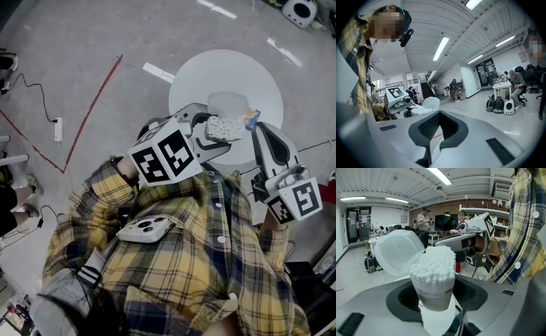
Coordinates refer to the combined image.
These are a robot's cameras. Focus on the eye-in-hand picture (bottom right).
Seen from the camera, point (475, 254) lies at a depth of seventeen centimetres.
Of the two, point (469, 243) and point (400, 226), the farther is point (400, 226).
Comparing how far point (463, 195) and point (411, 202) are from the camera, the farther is point (411, 202).
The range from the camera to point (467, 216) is one hundred ninety centimetres.
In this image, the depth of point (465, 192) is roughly one hundred ninety-one centimetres.
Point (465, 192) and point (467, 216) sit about one hundred thirty-two centimetres from each other.
